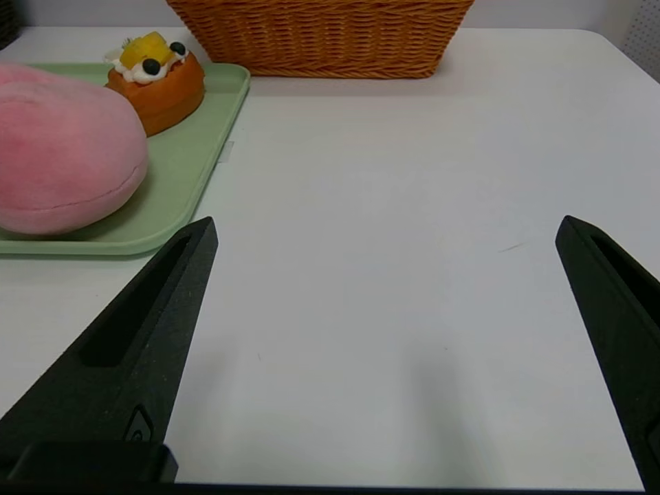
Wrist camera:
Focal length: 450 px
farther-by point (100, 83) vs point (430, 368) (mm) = 236
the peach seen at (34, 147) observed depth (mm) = 231
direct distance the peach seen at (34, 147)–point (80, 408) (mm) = 209
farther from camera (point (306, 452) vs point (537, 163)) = point (537, 163)
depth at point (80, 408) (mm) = 70
